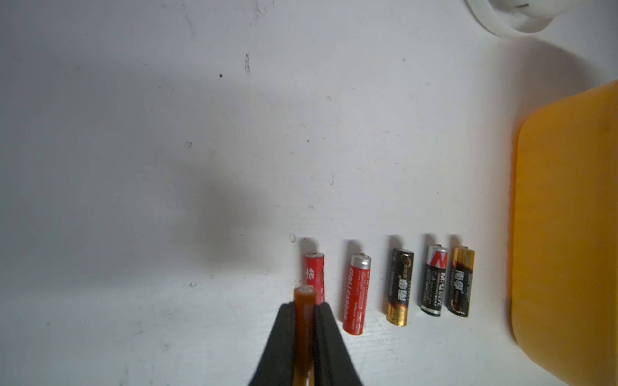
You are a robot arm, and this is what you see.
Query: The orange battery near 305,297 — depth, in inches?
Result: 3.3
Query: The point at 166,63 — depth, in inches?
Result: 5.0
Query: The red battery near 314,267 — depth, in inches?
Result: 5.3
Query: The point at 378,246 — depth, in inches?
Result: 6.4
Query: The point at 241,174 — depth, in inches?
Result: 5.3
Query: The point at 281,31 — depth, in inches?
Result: 5.7
